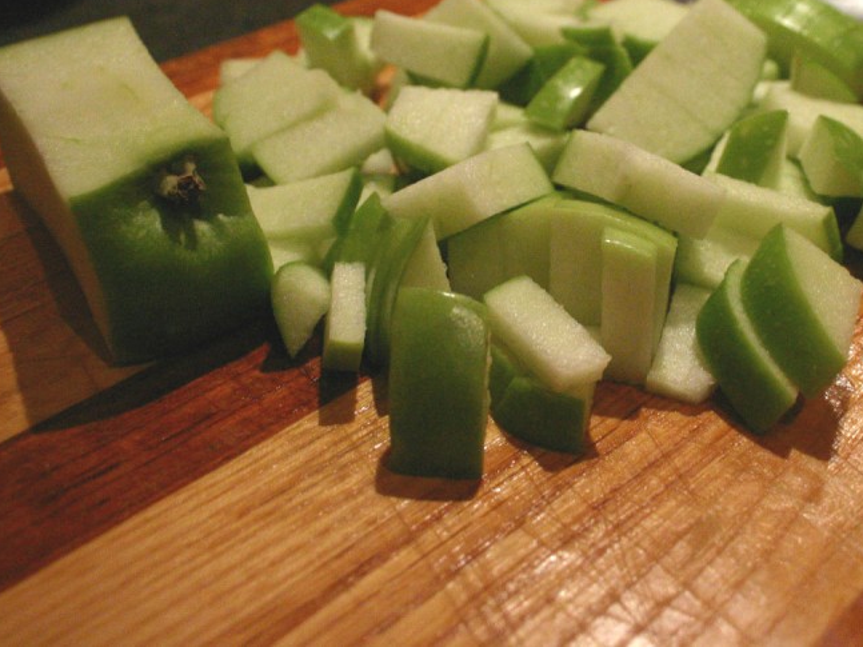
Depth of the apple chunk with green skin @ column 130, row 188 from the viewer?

0.220 metres.

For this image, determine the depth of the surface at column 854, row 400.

0.232 metres.

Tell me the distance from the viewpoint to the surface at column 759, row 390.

0.222 metres.

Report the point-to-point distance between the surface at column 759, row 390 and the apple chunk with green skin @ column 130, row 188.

0.120 metres.

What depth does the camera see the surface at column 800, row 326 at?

0.223 metres.

